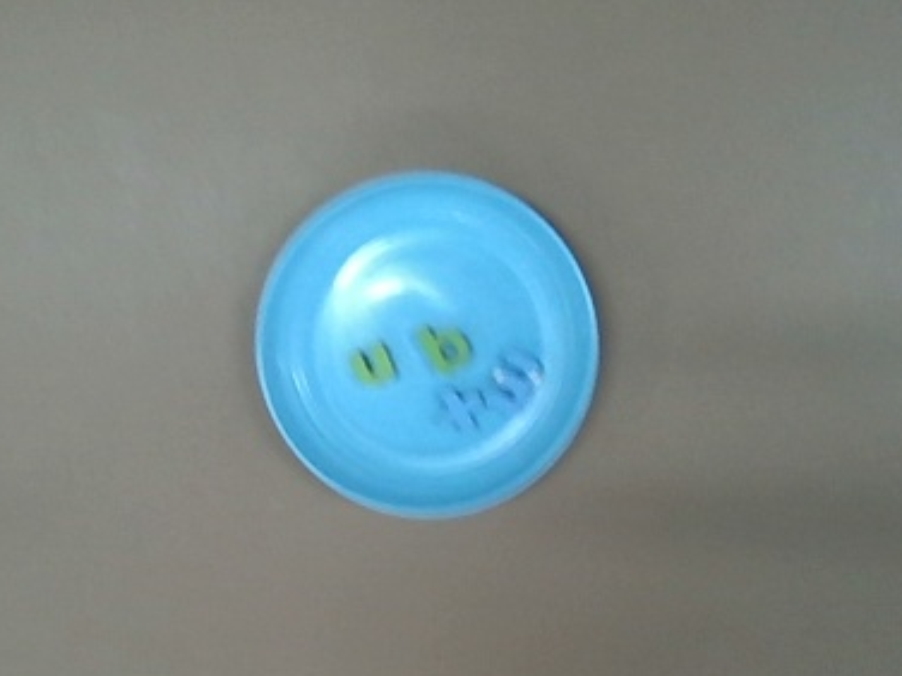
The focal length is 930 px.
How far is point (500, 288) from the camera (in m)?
0.549
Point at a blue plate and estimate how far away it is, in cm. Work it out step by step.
Location: (428, 320)
Edges: (427, 173), (427, 516)
Size in the image = 516 − 173 = 343 px
True size ≈ 20.1 cm
Distance from the camera = focal length × true size ÷ size in the image = 930 × 20.1 ÷ 343 = 54.5 cm
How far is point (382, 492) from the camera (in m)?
0.570
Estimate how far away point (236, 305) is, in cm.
57.9
